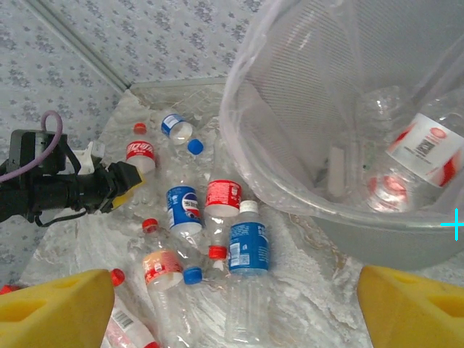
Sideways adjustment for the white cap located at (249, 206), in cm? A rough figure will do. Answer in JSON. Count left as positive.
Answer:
{"left_cm": -3}
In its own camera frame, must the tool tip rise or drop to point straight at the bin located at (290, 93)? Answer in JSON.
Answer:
{"estimate": "up"}
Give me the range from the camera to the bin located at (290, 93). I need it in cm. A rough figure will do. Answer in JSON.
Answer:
{"estimate_cm": 31}
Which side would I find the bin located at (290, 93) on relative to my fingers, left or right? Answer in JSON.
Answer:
{"estimate": "right"}
